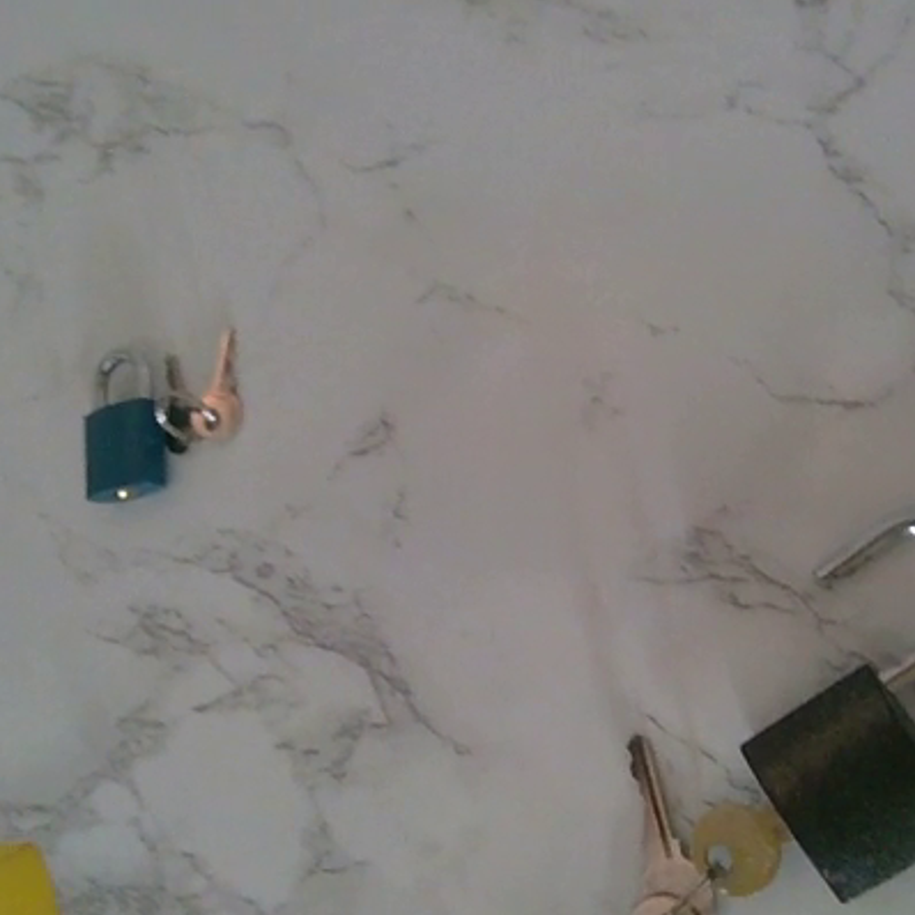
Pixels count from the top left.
For the keys at <660, 904> and the small blue padlock at <118, 454>, which is closer to the gripper's fingertips?
The keys.

Which way must the dark padlock at <863, 780> move to reach the small blue padlock at <118, 454>, left or right?
Left.

Tell me whether the small blue padlock at <118, 454> needs to go down or up in the image to reach the dark padlock at <863, 780>.
Down.

